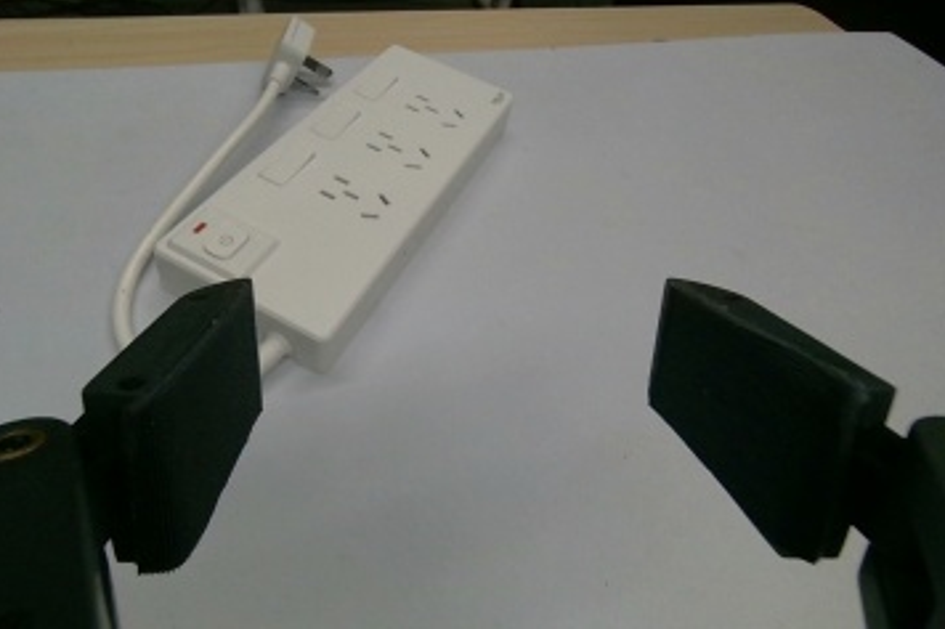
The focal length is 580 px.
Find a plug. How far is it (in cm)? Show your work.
Position in the image: (295, 70)
Endpoints: (275, 48), (329, 75)
Size in pixels = √((329 − 275)² + (75 − 48)²) = 60 px
Physical size ≈ 3.5 cm
Distance = focal length × physical size / size in pixels = 580 × 3.5 / 60 = 33.8 cm
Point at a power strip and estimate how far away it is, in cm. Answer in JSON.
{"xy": [314, 224], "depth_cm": 25.8}
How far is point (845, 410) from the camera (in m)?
0.070
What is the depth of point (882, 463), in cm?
6.9
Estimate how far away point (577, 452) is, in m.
0.237
